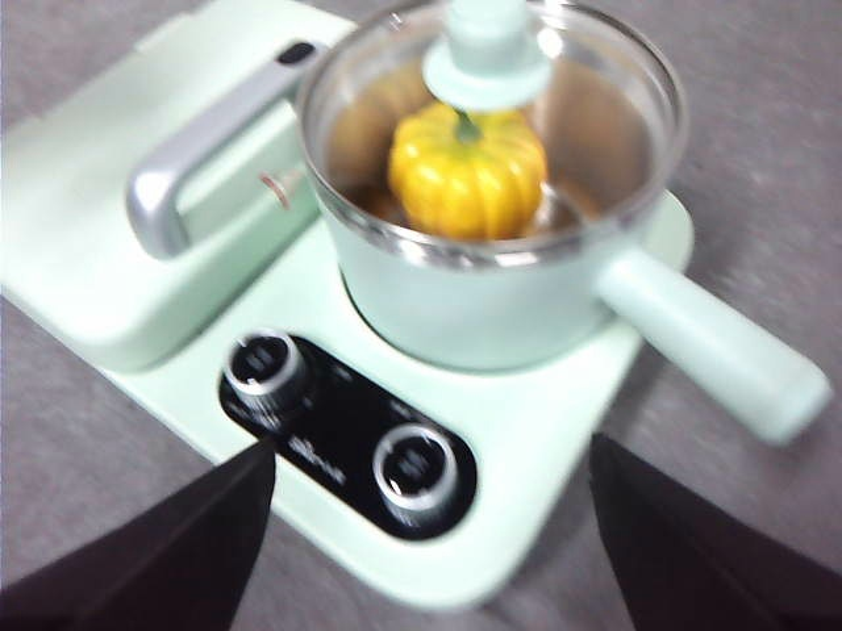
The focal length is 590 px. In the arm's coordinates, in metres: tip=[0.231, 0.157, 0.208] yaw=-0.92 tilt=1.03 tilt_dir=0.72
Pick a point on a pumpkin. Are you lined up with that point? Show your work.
Pumpkin: at (467, 168)
Going straight down, the gripper lands at: (468, 602)
Gap right in the image: about 0.007 m
Gap up in the image: about 0.177 m
Image right, in the arm's axes = (cos(yaw), sin(yaw)) = (cos(-0.92), sin(-0.92)) = (0.606, -0.796)
Image up, in the arm's axes = (-sin(yaw), cos(yaw)) = (0.796, 0.606)
Move = gap right * image right + gap up * image up = 0.007 * (0.606, -0.796) + 0.177 * (0.796, 0.606) = (0.145, 0.102) m
Goal = tip + move = (0.231, 0.157) + (0.145, 0.102) = (0.376, 0.259) m
Distance to move = sqrt(0.145^2 + 0.102^2) = 0.177 m
Lined up (within 0.02 m)? 0.177 >= 0.02, so no
